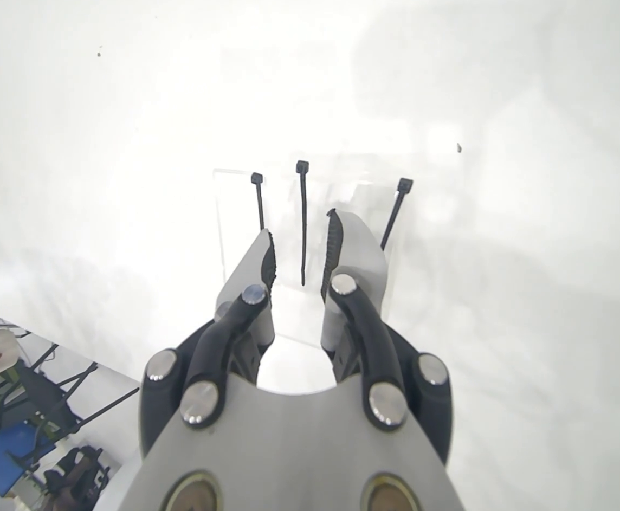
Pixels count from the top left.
The depth offset of pixel <184, 318> relative to pixel <452, 156> is 128 mm.
The real-world distance between pixel <590, 194> and pixel <518, 288> is approximately 52 mm.
Looking at pixel <518, 288> and pixel <113, 379>, what sits nearer the lens is pixel <518, 288>.
From pixel <113, 379> to pixel <452, 156> it is 3169 mm.
Of pixel <414, 248> and pixel <466, 50>, the one nearer the lens is pixel <466, 50>.
